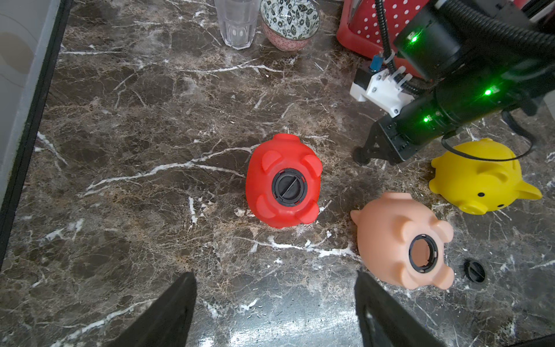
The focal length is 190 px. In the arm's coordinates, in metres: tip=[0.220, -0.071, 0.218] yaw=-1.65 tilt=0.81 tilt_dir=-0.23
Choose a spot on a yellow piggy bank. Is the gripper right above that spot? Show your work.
Yellow piggy bank: pixel (480, 186)
Going straight down, the gripper lands at: (252, 256)
Gap right in the picture ≈ 0.343 m
Gap up in the picture ≈ 0.094 m
Picture right, in the arm's axes = (cos(yaw), sin(yaw)) = (cos(-1.65), sin(-1.65)) = (-0.079, -0.997)
Picture up, in the arm's axes = (-sin(yaw), cos(yaw)) = (0.997, -0.079)
Move = gap right × picture right + gap up × picture up = 0.343 × (-0.079, -0.997) + 0.094 × (0.997, -0.079) = (0.067, -0.349) m
Goal = tip + move = (0.220, -0.071) + (0.067, -0.349) = (0.287, -0.420) m
Length of the move = √(0.067² + (-0.349)²) = 0.355 m
Lined up (within 0.02 m)? 0.355 ≥ 0.02, so no
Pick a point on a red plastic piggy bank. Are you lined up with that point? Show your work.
Red plastic piggy bank: pixel (284, 174)
Going straight down, the gripper lands at: (252, 256)
Gap right in the picture ≈ 0.029 m
Gap up in the picture ≈ 0.092 m
Picture right, in the arm's axes = (cos(yaw), sin(yaw)) = (cos(-1.65), sin(-1.65)) = (-0.079, -0.997)
Picture up, in the arm's axes = (-sin(yaw), cos(yaw)) = (0.997, -0.079)
Move = gap right × picture right + gap up × picture up = 0.029 × (-0.079, -0.997) + 0.092 × (0.997, -0.079) = (0.089, -0.036) m
Goal = tip + move = (0.220, -0.071) + (0.089, -0.036) = (0.309, -0.107) m
Length of the move = √(0.089² + (-0.036)²) = 0.096 m
Lined up (within 0.02 m)? 0.096 ≥ 0.02, so no
